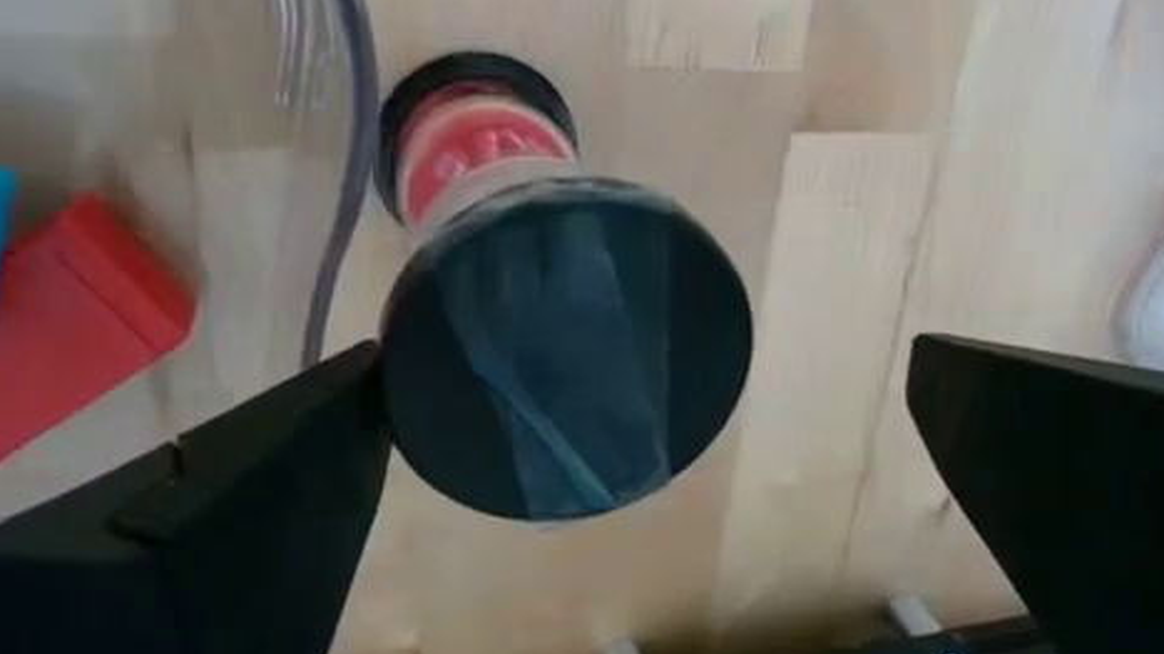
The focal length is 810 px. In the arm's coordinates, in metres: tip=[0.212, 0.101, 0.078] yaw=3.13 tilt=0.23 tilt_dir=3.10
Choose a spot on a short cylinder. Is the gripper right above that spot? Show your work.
Short cylinder: pixel (560, 346)
Spot straight below the gripper: (667, 379)
Gap right in the image ≈ -0.016 m
Gap up in the image ≈ 0.010 m
Image right, in the arm's axes = (cos(yaw), sin(yaw)) = (cos(3.13), sin(3.13)) = (-1.000, 0.012)
Image up, in the arm's axes = (-sin(yaw), cos(yaw)) = (-0.012, -1.000)
Move = gap right * image right + gap up * image up = -0.016 * (-1.000, 0.012) + 0.010 * (-0.012, -1.000) = (0.016, -0.010) m
Target = tip + move = (0.212, 0.101) + (0.016, -0.010) = (0.228, 0.091) m
Distance to move = sqrt(0.016^2 + (-0.010)^2) = 0.019 m
Lined up (within 0.02 m)? 0.019 < 0.02, so yes
